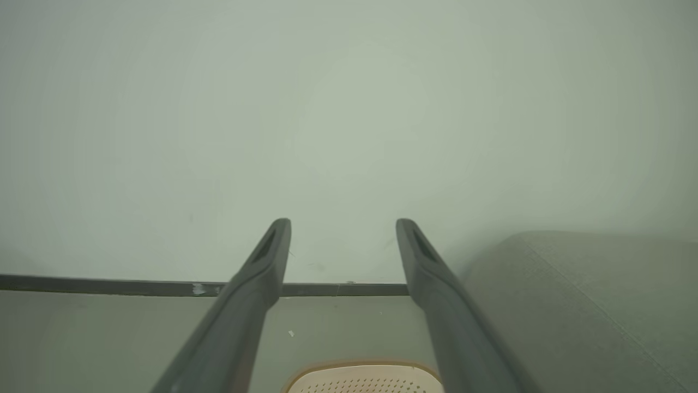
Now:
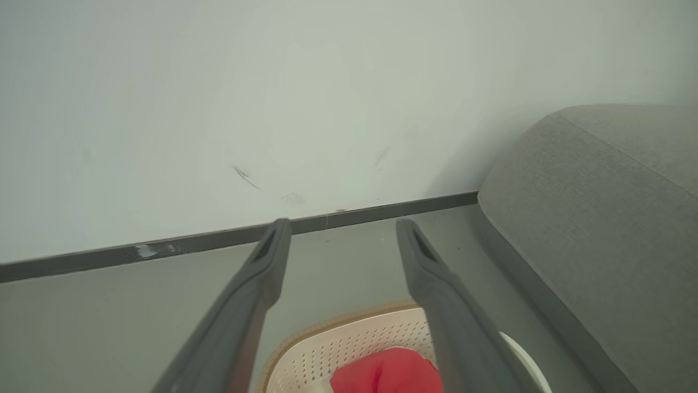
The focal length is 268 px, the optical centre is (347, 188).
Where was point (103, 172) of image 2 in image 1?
[194, 226]
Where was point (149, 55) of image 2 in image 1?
[254, 164]
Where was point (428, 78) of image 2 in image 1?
[427, 196]
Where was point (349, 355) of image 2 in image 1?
out of view
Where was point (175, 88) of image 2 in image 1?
[262, 183]
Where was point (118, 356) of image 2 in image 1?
[166, 367]
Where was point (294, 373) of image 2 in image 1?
out of view
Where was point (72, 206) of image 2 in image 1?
[161, 245]
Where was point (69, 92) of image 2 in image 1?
[198, 176]
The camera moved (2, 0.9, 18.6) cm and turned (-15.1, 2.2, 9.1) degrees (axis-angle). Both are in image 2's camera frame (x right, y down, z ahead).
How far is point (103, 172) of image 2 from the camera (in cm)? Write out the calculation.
Match in image 1: (194, 226)
Lens distortion: too large to triangulate
Depth ≈ 39.7 cm
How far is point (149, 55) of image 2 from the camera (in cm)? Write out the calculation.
Match in image 1: (254, 164)
Lens distortion: too large to triangulate
Depth ≈ 31.7 cm
